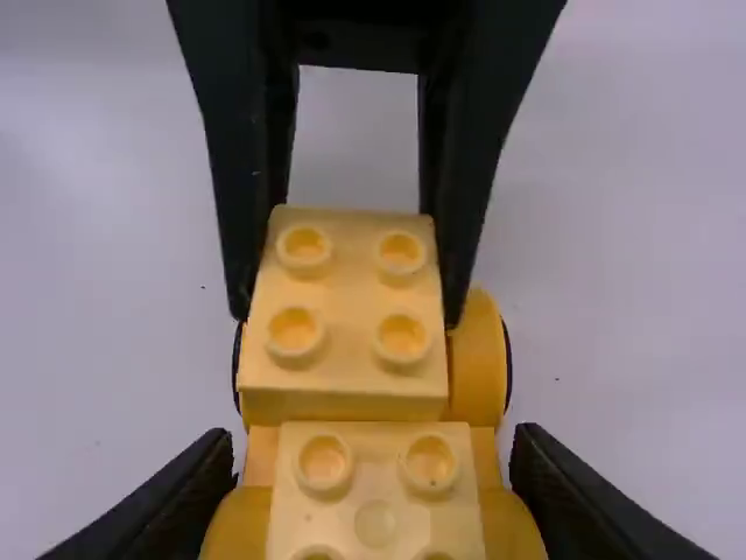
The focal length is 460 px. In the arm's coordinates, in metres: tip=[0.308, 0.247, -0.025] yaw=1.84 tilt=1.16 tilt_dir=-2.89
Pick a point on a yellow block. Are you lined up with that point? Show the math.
Yellow block: pixel (340, 316)
Going straight down, the gripper lands at: (377, 453)
Gap right in the image ≈ -0.008 m
Gap up in the image ≈ 0.010 m
Image right, in the arm's axes = (cos(yaw), sin(yaw)) = (cos(1.84), sin(1.84)) = (-0.266, 0.964)
Image up, in the arm's axes = (-sin(yaw), cos(yaw)) = (-0.964, -0.266)
Move = gap right × image right + gap up × image up = -0.008 × (-0.266, 0.964) + 0.010 × (-0.964, -0.266) = (-0.008, -0.010) m
New position = tip + move = (0.308, 0.247) + (-0.008, -0.010) = (0.300, 0.237) m
Length of the move = √((-0.008)² + (-0.010)²) = 0.013 m
Lined up (within 0.02 m)? 0.013 < 0.02, so yes
